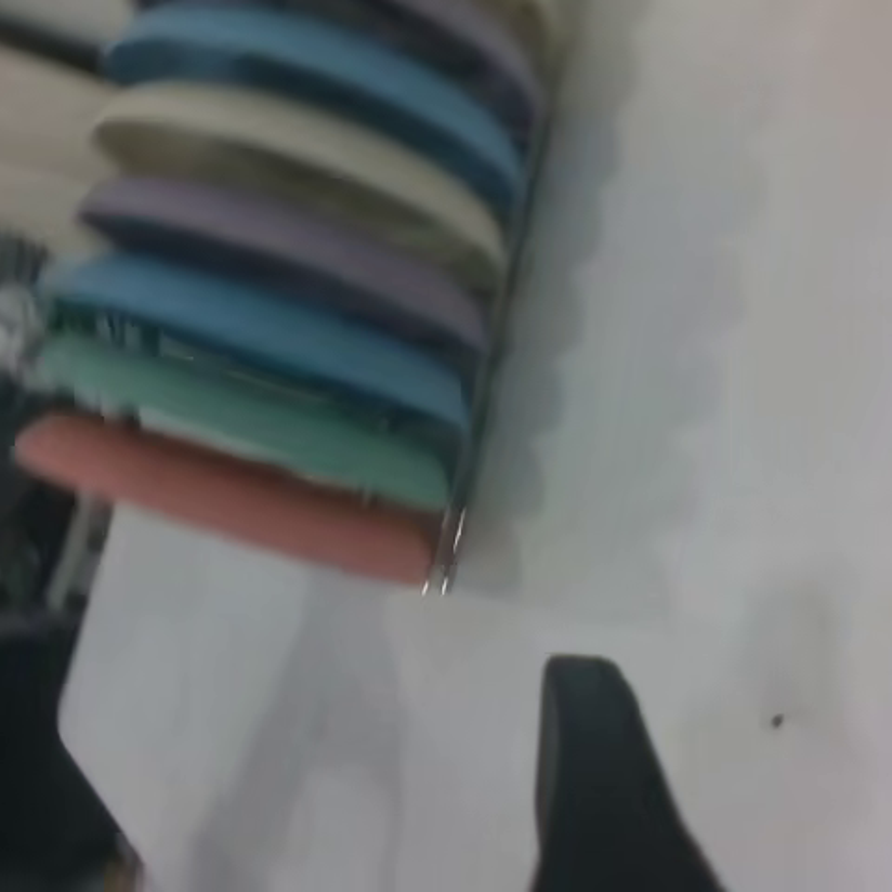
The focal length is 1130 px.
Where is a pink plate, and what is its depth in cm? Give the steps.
Pixel: (242, 498)
Edge pixels: (23, 435), (431, 558)
Size in the image = √((431 − 23)² + (558 − 435)²) = 426 px
Real size ≈ 18.5 cm
Depth = focal length × real size ÷ size in the image = 1130 × 18.5 ÷ 426 = 49.1 cm
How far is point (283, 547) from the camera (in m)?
0.478
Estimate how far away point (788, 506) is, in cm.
38.2
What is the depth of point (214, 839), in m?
0.677
